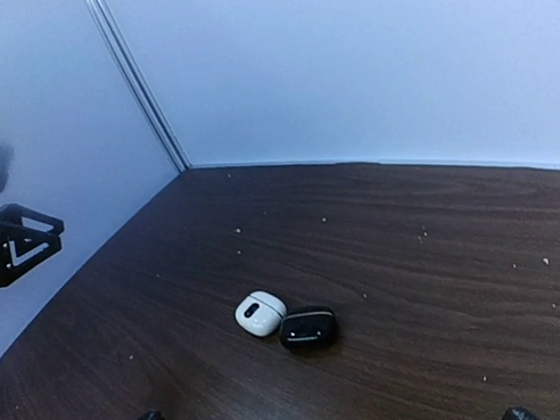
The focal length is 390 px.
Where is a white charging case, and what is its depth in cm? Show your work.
Location: (260, 314)
Opposite edges: (249, 331), (271, 295)
Span in pixels = sqrt((271 - 249)**2 + (331 - 295)**2) = 42 px
True span ~ 4.4 cm
Distance = focal length * true span / span in pixels = 390 * 4.4 / 42 = 40.9 cm
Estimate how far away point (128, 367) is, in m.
0.407
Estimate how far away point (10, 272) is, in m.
0.296
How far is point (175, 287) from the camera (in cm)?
50.0
